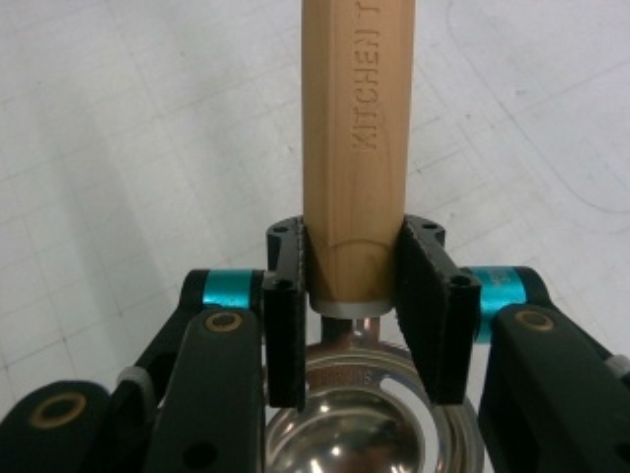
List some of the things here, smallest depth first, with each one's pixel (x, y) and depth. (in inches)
1. round metal object: [62, 408], 2.1 in
2. round metal object: [223, 322], 2.6 in
3. round metal object: [534, 320], 2.8 in

